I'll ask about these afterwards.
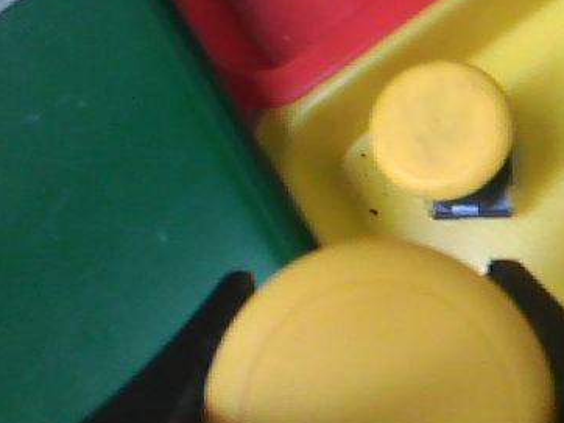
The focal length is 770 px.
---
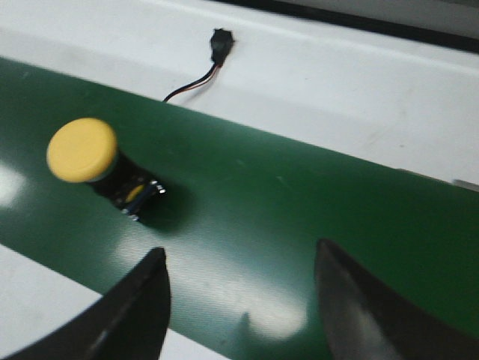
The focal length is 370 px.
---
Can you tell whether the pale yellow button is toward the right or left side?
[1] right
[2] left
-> [2]
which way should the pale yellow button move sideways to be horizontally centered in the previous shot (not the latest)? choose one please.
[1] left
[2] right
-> [1]
